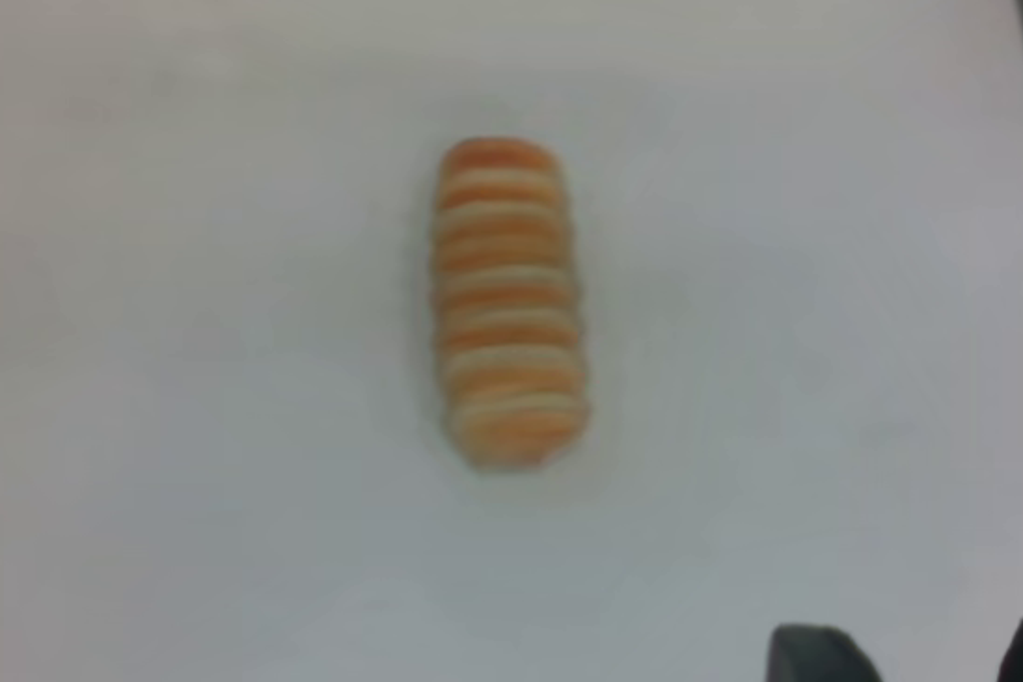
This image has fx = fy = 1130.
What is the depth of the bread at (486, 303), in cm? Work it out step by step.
Real size: about 6.2 cm
Opposite edges: (432, 308), (581, 297)
Size in pixels = sqrt((581 - 432)^2 + (308 - 297)^2) = 149 px
Depth = focal length * real size / size in pixels = 1130 * 6.2 / 149 = 47.0 cm
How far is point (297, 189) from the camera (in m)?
0.51
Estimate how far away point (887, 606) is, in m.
0.46
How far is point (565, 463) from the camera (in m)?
0.47
